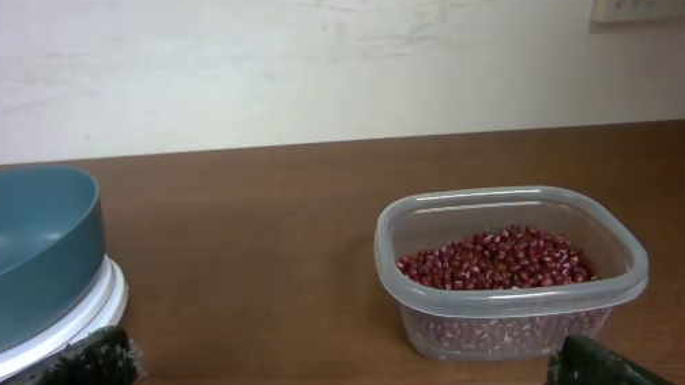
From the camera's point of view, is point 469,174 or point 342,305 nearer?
point 342,305

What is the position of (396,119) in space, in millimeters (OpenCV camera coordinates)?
(76, -102, 614)

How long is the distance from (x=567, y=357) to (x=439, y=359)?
0.714 ft

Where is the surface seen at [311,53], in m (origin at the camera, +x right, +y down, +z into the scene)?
(-0.040, -0.178, 0.566)

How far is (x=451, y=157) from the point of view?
22.05 inches

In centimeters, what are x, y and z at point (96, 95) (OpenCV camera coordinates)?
(-32.7, -12.8, 58.7)

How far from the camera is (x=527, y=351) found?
0.918ft

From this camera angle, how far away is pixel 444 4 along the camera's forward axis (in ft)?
1.772

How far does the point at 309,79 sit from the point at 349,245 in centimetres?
26.7

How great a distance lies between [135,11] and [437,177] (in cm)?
41.6

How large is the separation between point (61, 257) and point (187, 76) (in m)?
0.363

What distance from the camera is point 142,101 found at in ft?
1.941

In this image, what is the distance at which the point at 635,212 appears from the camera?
0.428 meters

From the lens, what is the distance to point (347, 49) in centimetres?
56.5

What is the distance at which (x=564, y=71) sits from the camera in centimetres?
58.5

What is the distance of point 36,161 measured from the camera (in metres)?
0.632

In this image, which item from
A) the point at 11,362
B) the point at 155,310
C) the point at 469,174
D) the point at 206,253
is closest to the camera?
the point at 11,362

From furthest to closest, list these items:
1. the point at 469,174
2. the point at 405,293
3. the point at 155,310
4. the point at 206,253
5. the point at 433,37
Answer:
the point at 433,37, the point at 469,174, the point at 206,253, the point at 155,310, the point at 405,293

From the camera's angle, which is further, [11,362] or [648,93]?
[648,93]

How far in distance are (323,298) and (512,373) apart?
147mm

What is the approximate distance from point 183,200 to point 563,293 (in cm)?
40.5

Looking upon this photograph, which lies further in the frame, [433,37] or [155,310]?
[433,37]

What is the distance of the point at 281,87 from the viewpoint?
1.927 ft
